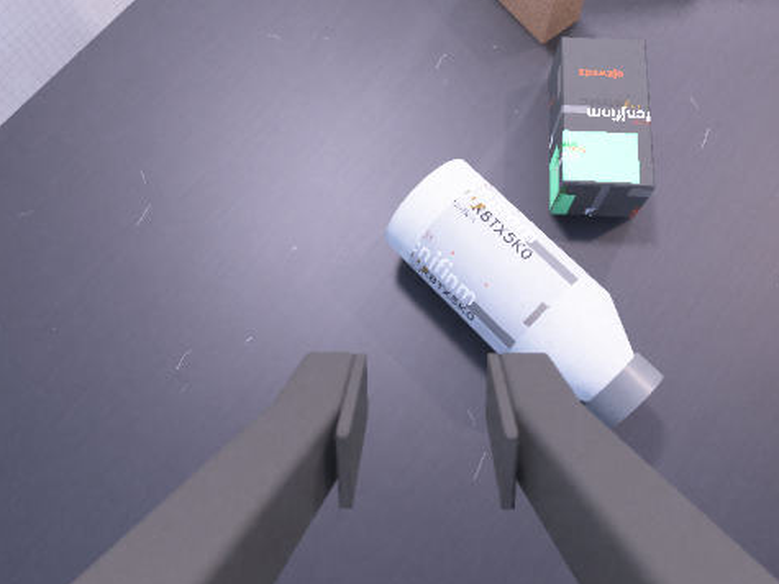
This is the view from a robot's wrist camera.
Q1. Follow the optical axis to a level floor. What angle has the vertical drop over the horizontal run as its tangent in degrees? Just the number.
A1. 72

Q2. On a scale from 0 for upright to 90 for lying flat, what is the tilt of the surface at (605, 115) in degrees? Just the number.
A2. 90

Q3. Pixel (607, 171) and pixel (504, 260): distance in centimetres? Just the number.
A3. 6.9

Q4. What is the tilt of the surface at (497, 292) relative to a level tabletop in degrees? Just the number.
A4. 33

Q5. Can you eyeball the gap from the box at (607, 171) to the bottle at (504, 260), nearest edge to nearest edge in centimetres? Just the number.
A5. 2.2

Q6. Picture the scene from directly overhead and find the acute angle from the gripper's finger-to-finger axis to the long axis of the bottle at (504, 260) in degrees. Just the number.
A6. 46

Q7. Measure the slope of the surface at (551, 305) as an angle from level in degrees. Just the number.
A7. 8

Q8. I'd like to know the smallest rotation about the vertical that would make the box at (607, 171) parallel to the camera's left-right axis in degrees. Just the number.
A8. 86

